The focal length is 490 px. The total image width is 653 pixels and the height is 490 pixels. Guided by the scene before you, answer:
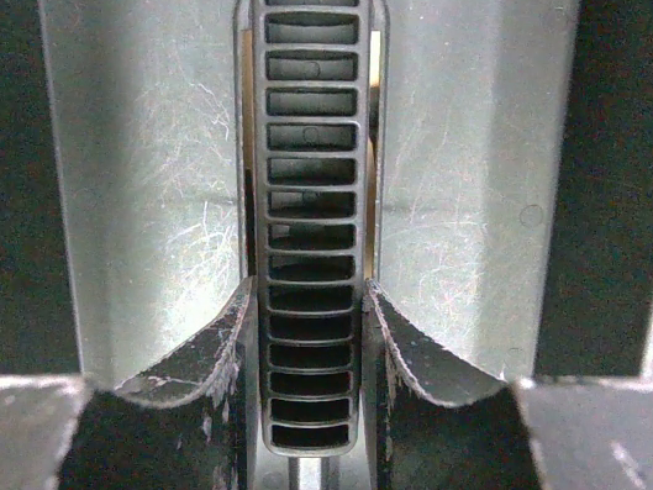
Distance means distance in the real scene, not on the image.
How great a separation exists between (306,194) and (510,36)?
9.6 cm

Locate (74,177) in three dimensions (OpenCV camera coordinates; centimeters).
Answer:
(-8.7, -2.4, 16.4)

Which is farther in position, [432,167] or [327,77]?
[432,167]

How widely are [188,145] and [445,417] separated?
140 millimetres

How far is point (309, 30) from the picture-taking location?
0.352 ft

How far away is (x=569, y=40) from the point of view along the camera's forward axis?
0.522ft

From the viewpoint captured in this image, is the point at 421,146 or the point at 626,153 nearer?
the point at 626,153

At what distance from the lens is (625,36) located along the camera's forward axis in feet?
0.455

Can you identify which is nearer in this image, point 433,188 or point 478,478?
point 478,478

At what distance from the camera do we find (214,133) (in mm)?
164

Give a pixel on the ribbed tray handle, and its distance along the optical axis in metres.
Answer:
[312,169], 0.116 metres

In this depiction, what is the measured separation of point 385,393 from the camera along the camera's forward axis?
0.086 m

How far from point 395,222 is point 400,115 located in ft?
0.122

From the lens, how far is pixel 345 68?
0.110 meters

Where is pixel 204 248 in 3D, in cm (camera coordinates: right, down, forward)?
(-4.4, 0.1, 17.3)

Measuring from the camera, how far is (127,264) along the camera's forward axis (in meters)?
0.174

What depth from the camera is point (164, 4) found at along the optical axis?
6.02 inches

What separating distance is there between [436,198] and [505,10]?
0.065m
